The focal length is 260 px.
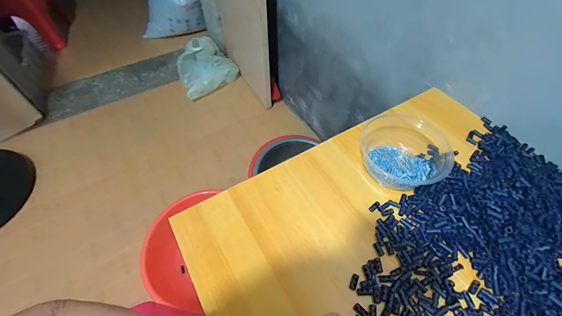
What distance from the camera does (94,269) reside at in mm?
867

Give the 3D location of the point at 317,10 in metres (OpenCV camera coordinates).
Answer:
(0.105, -0.426, 0.766)

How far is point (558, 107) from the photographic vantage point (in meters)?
0.43

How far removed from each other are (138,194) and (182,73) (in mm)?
618

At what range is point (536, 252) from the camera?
1.146ft

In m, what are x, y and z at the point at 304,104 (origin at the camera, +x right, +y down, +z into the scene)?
(0.097, -0.224, 1.111)

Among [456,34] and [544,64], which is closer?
[544,64]

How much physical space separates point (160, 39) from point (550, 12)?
1.62 m

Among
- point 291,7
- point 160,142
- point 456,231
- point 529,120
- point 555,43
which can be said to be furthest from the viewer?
point 160,142

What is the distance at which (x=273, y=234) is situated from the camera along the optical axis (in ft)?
1.22

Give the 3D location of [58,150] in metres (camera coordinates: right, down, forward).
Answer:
(-0.944, -0.034, 1.124)

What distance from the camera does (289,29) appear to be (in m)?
0.96

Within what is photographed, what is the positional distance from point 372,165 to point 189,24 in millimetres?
1410

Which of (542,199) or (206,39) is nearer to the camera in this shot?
(542,199)

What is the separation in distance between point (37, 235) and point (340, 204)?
1.06m

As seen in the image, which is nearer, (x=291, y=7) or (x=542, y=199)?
(x=542, y=199)

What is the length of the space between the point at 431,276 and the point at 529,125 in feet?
1.13

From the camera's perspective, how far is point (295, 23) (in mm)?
907

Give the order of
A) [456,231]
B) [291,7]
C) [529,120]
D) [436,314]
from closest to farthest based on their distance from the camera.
[436,314] < [456,231] < [529,120] < [291,7]

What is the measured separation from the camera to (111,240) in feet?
3.07

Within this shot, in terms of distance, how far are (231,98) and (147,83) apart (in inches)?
18.68

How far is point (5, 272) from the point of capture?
33.76 inches

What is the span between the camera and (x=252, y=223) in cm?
38.0
